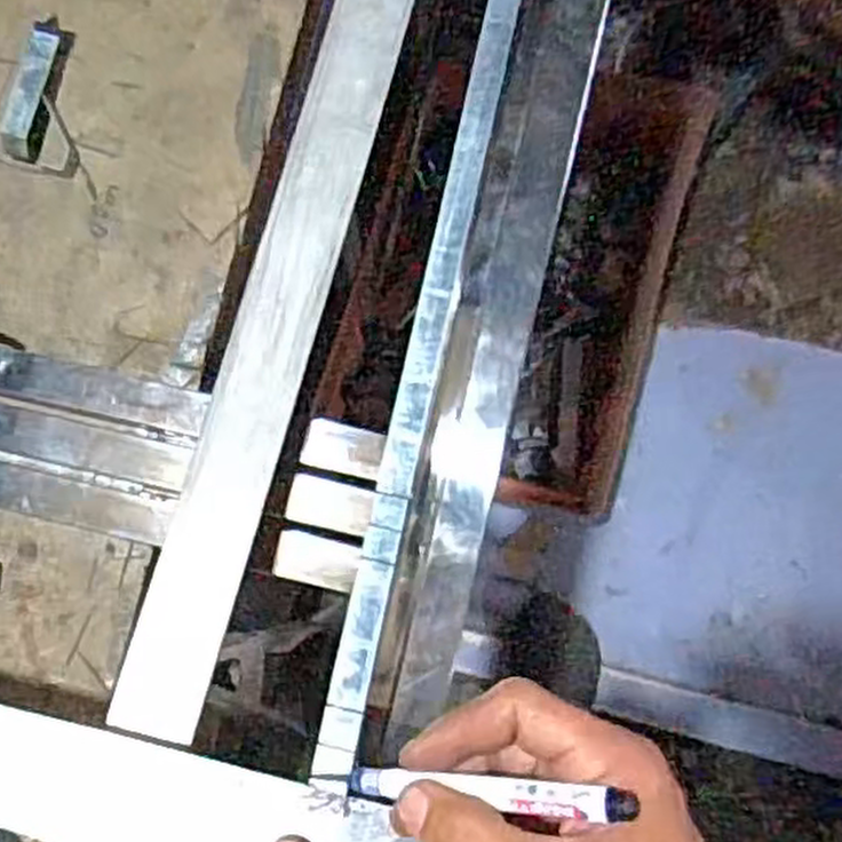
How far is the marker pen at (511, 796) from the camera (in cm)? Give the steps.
Edge pixels: (345, 780), (639, 809)
Real size parallel to the image plane ≈ 10.5 cm
Apparent size = √((639 - 345)² + (809 - 780)²) = 295 px
Focal length ≈ 920 px
Distance = focal length × real size / apparent size = 920 × 10.5 / 295 = 32.7 cm
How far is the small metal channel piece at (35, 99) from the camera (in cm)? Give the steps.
Edge pixels: (55, 17), (13, 159)
Real size parallel to the image plane ≈ 8.6 cm
Apparent size = √((55 - 13)² + (159 - 17)²) = 148 px
Distance = focal length × real size / apparent size = 920 × 8.6 / 148 = 53.5 cm
